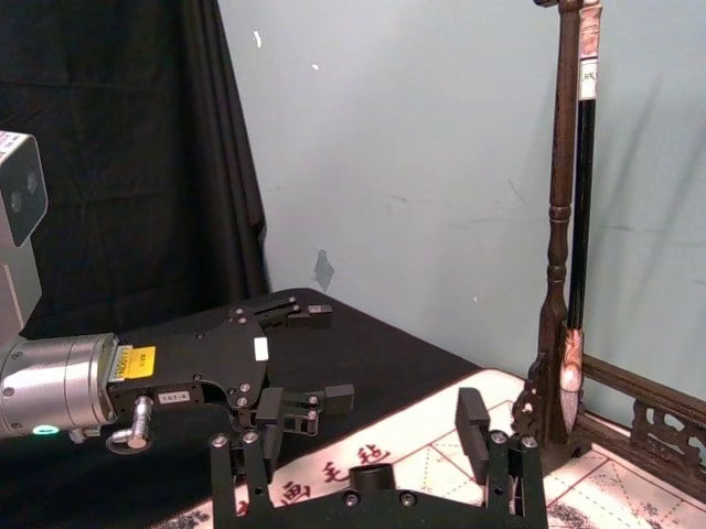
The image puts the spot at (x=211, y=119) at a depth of 852 millimetres.
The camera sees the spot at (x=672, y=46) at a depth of 295 millimetres.
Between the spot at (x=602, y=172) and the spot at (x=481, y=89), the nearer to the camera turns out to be the spot at (x=602, y=172).
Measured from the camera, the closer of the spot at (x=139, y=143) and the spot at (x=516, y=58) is the spot at (x=516, y=58).
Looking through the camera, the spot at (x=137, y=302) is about 854 millimetres away.
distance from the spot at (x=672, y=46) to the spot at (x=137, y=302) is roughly 879 millimetres
